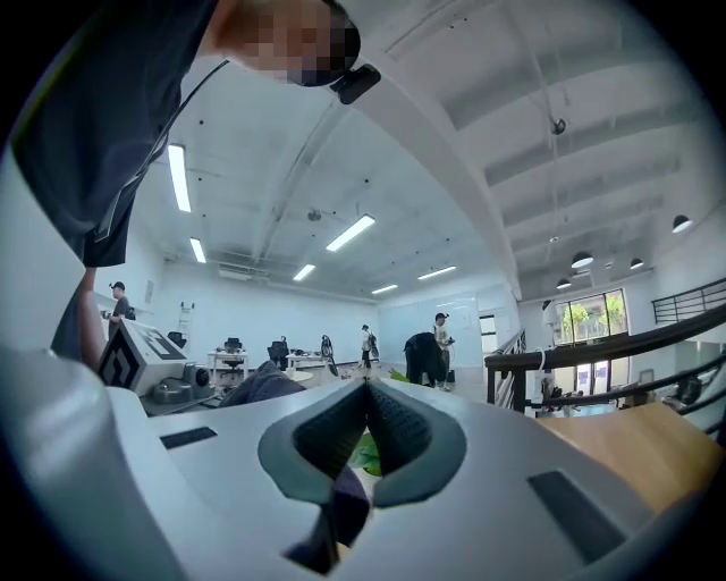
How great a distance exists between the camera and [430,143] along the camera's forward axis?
74.5 cm

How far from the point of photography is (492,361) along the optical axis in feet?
2.21
